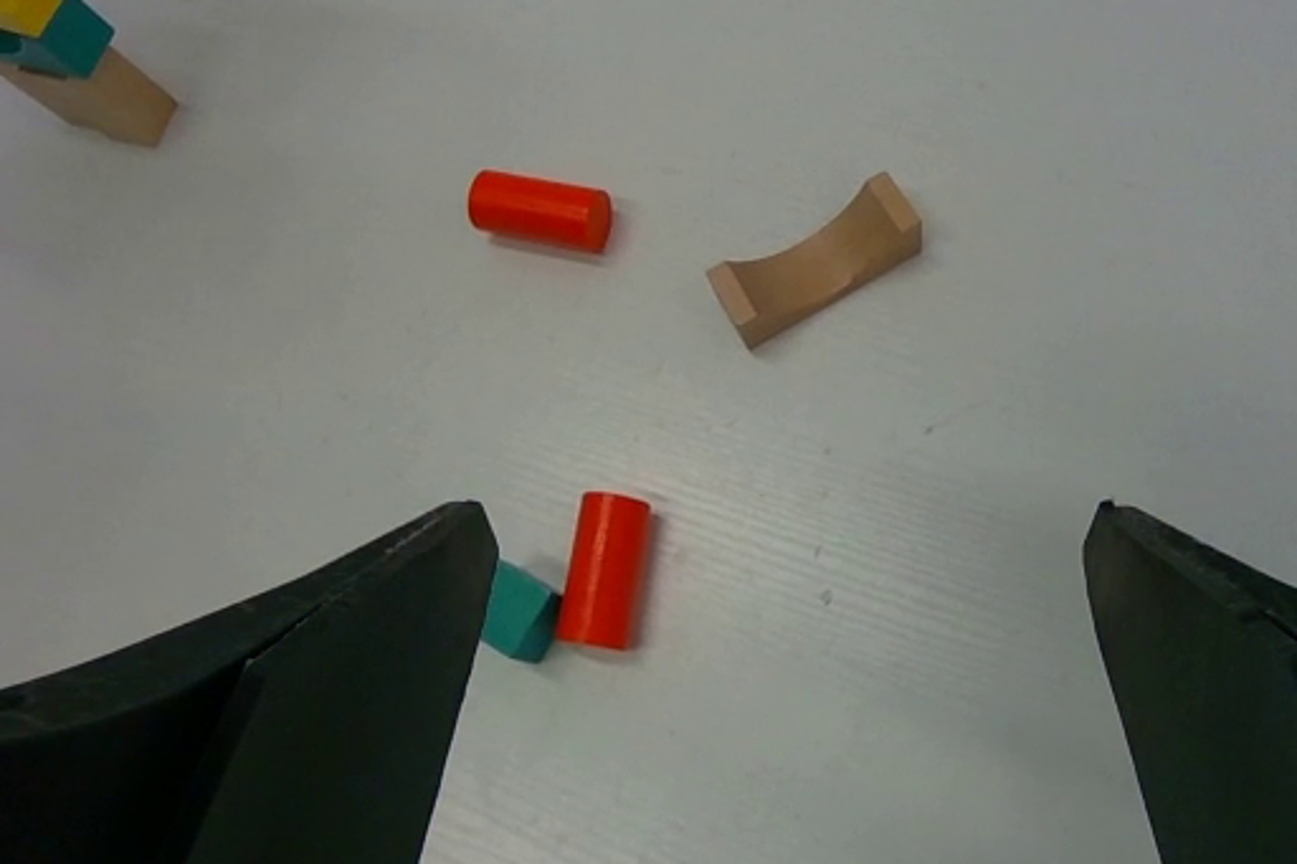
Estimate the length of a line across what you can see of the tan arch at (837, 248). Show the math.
Physical size ≈ 7.5 cm
Edges: (725, 313), (912, 206)
Size in pixels = √((912 − 725)² + (313 − 206)²) = 215 px
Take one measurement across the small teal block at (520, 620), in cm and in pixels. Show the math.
Physical size ≈ 2.7 cm
Edges: (513, 657), (531, 573)
Size in pixels = √((531 − 513)² + (657 − 573)²) = 86 px
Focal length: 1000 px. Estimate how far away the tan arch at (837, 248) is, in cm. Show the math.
Distance from the camera = focal length × physical size / size in pixels = 1000 × 7.5 / 215 = 34.9 cm
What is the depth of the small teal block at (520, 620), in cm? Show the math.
Distance from the camera = focal length × physical size / size in pixels = 1000 × 2.7 / 86 = 31.4 cm
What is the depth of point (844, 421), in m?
0.35
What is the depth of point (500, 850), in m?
0.32
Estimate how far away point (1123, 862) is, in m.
0.30
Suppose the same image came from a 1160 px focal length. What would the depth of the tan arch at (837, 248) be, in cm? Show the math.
Distance from the camera = focal length × physical size / size in pixels = 1160 × 7.5 / 215 = 40.5 cm
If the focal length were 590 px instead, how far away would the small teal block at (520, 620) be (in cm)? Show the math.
Distance from the camera = focal length × physical size / size in pixels = 590 × 2.7 / 86 = 18.5 cm
